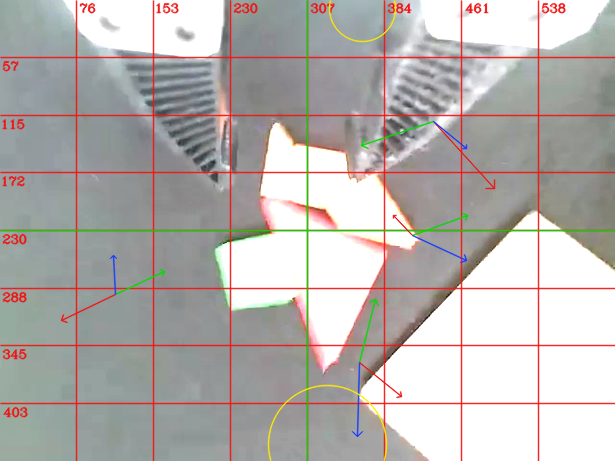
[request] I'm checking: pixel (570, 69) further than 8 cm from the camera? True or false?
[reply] true
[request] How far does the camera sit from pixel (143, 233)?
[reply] 25.1 cm
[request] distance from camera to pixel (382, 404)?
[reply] 22.1 cm
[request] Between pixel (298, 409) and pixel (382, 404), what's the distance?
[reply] 4.7 cm
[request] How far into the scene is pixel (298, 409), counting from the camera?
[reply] 23.6 cm
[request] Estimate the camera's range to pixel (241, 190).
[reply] 23.0 cm
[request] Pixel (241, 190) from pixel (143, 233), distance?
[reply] 6.7 cm
